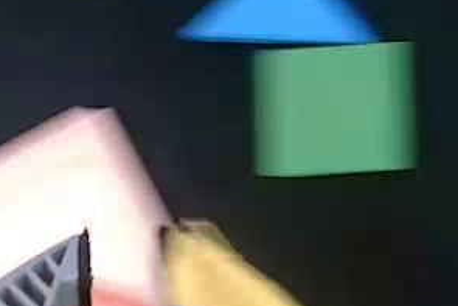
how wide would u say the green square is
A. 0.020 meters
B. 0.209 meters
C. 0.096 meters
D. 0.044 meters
D. 0.044 meters
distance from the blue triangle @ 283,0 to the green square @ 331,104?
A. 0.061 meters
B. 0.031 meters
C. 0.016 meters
B. 0.031 meters
